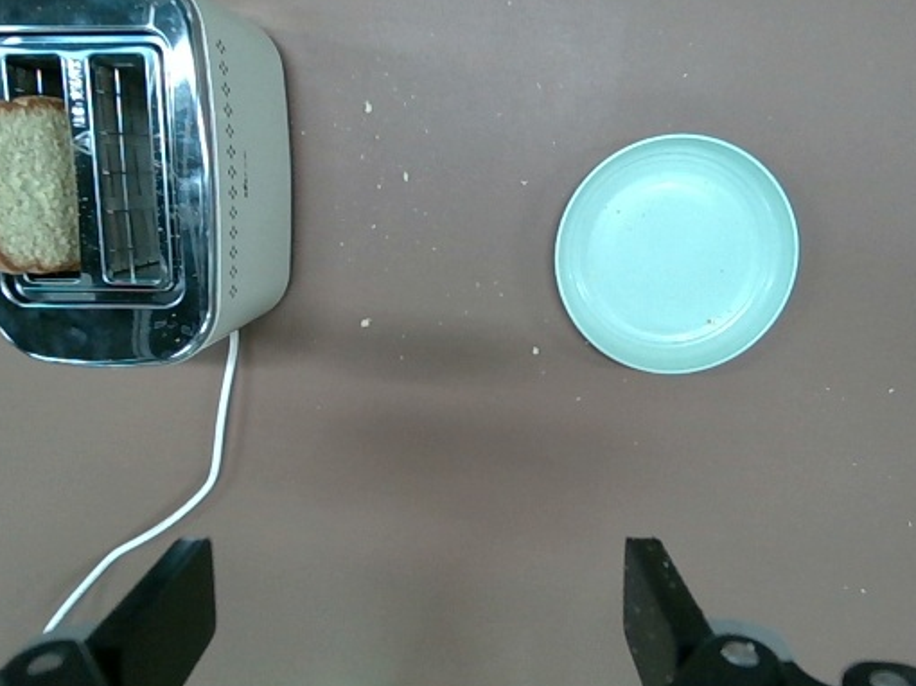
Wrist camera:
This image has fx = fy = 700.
Looking through the wrist camera, on which side of the gripper would you find the toaster: right or left?
left
Suppose a camera move to centre the toaster is too large. Which side of centre will the toaster end up on, left or right?
right
